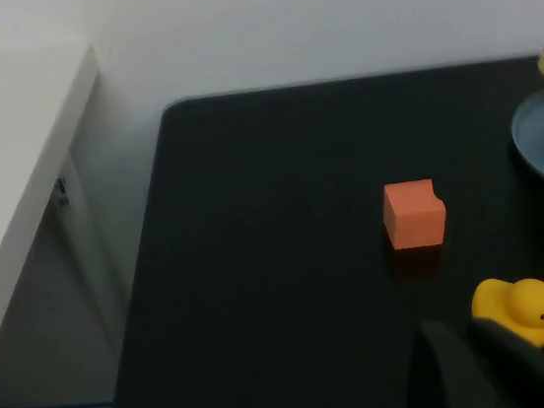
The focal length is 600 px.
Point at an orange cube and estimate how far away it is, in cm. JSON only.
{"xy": [413, 212], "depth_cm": 43.7}
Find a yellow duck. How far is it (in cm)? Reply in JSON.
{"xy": [514, 306], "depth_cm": 36.8}
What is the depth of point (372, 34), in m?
0.636
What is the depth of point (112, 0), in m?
0.611
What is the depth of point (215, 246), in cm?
48.1
